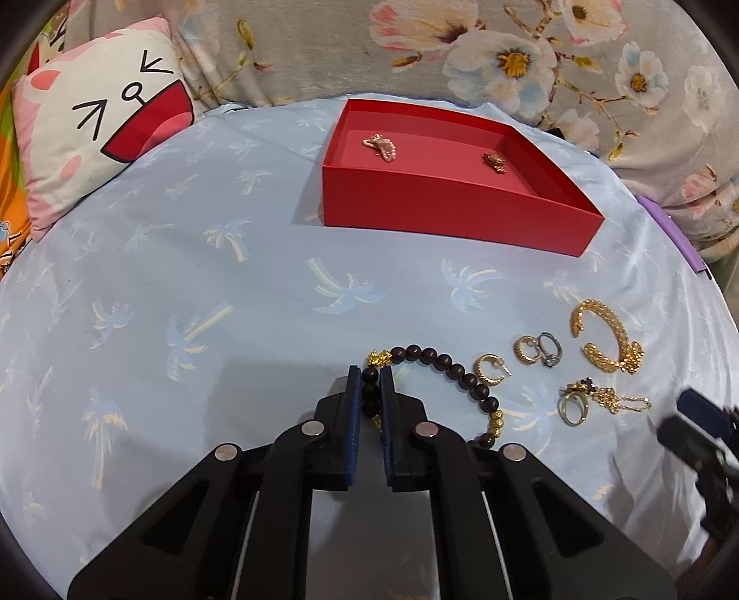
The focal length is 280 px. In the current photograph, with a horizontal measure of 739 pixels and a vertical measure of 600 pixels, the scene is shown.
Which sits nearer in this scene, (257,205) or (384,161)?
(257,205)

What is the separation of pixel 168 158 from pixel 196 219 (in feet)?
0.67

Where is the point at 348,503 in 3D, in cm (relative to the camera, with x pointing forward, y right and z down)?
(9.3, -0.9, 8.2)

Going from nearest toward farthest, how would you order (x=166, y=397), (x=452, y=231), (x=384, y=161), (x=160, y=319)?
(x=166, y=397)
(x=160, y=319)
(x=452, y=231)
(x=384, y=161)

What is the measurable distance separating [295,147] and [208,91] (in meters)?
0.34

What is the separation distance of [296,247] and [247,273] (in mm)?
38

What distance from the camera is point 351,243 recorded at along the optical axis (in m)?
0.19

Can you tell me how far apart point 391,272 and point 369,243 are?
0.03 m

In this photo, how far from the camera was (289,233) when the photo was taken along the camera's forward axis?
0.640ft

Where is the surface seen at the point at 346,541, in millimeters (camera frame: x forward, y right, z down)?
(82, -9, 96)

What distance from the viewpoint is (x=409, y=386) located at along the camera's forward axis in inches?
5.11

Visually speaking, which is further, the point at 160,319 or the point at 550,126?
the point at 550,126

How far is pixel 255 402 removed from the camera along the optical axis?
0.12m

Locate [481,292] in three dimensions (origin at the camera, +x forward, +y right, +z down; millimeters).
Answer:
(173, 72, -4)

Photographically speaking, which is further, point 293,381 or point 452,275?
point 452,275

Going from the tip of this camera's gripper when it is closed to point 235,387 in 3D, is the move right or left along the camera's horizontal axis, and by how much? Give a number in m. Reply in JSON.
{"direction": "left", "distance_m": 0.064}

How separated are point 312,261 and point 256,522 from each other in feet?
0.51

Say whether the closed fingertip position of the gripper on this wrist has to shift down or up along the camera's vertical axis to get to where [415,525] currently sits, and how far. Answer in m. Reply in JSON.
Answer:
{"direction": "down", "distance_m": 0.057}

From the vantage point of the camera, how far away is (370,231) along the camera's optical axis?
0.665ft

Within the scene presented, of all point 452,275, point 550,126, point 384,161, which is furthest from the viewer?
point 550,126

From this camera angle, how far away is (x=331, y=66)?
1.231ft

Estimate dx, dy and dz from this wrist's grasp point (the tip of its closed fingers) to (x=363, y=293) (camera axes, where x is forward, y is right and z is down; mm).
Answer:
(34, -4, -38)

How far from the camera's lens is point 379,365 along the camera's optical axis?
0.437ft

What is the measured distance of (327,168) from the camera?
166mm

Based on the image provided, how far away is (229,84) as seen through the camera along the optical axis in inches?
14.86

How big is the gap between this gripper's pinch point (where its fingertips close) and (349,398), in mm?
38

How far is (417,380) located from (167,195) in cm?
29.2
